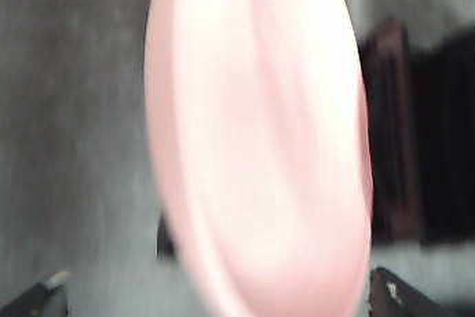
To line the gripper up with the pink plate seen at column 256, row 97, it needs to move 1.5 centimeters to the right.
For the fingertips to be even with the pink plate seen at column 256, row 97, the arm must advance 15.4 centimeters.
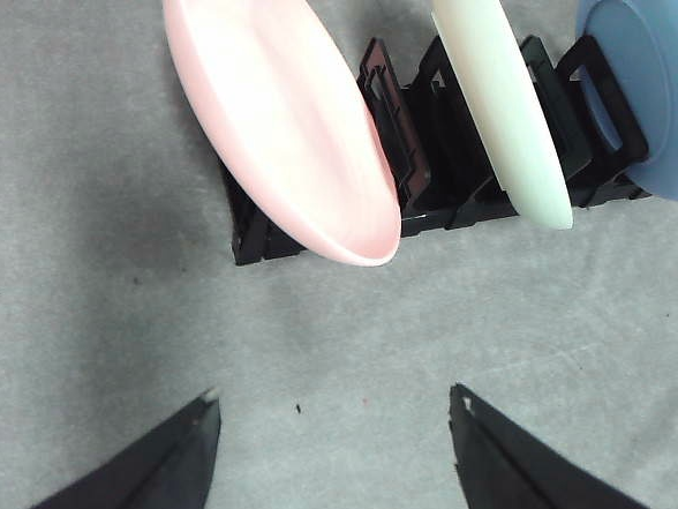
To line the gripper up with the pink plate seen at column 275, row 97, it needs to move 3.3 centimeters to the left.
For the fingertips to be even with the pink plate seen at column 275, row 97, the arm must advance 18.6 centimeters.
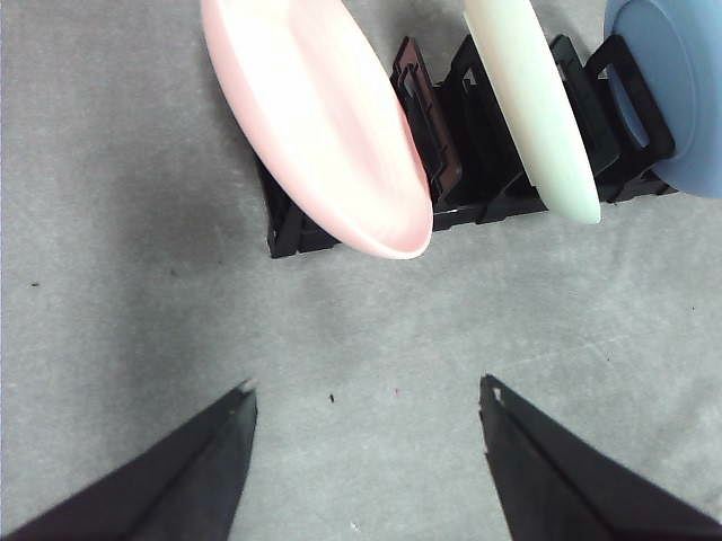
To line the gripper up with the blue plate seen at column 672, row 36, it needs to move 19.7 centimeters to the right.
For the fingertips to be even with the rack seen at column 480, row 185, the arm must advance 26.3 centimeters.
